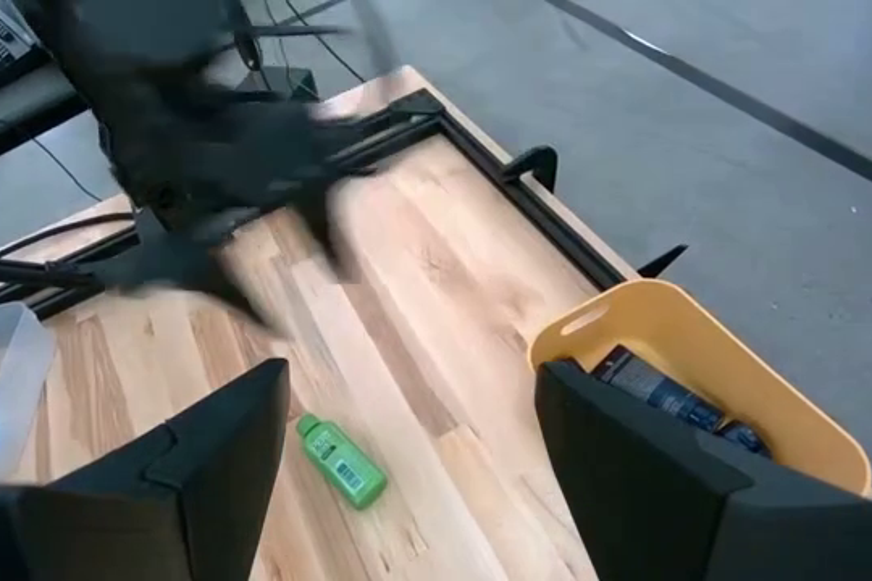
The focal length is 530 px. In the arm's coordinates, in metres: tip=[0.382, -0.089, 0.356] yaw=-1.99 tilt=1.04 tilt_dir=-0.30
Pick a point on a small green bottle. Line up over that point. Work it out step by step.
Small green bottle: at (339, 459)
Going straight down, the gripper lands: below the picture
Error right in the picture: about -0.100 m
Error up in the picture: about 0.118 m
Picture right, in the arm's axes = (cos(yaw), sin(yaw)) = (cos(-1.99), sin(-1.99)) = (-0.407, -0.913)
Picture up, in the arm's axes = (-sin(yaw), cos(yaw)) = (0.913, -0.407)
Move = error right * picture right + error up * picture up = -0.100 * (-0.407, -0.913) + 0.118 * (0.913, -0.407) = (0.148, 0.043) m
Goal = tip + move = (0.382, -0.089) + (0.148, 0.043) = (0.530, -0.046) m
Distance to move = sqrt(0.148^2 + 0.043^2) = 0.154 m
Lined up before moving (within 0.02 m)? 0.154 >= 0.02, so no
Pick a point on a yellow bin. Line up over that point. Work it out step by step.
Yellow bin: at (645, 315)
Going straight down, the gripper lands: below the picture
Error right in the picture: about 0.180 m
Error up in the picture: about 0.219 m
Picture right, in the arm's axes = (cos(yaw), sin(yaw)) = (cos(-1.99), sin(-1.99)) = (-0.407, -0.913)
Picture up, in the arm's axes = (-sin(yaw), cos(yaw)) = (0.913, -0.407)
Move = error right * picture right + error up * picture up = 0.180 * (-0.407, -0.913) + 0.219 * (0.913, -0.407) = (0.127, -0.253) m
Goal = tip + move = (0.382, -0.089) + (0.127, -0.253) = (0.509, -0.342) m
Distance to move = sqrt(0.127^2 + (-0.253)^2) = 0.283 m
Lined up before moving (within 0.02 m)? 0.283 >= 0.02, so no
